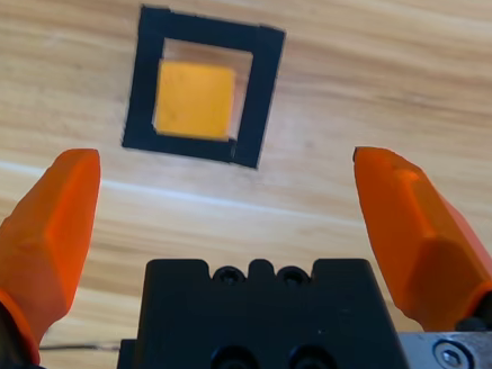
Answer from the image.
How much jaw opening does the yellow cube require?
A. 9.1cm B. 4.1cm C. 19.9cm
B. 4.1cm
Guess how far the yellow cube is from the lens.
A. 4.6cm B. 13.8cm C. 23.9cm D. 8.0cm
C. 23.9cm
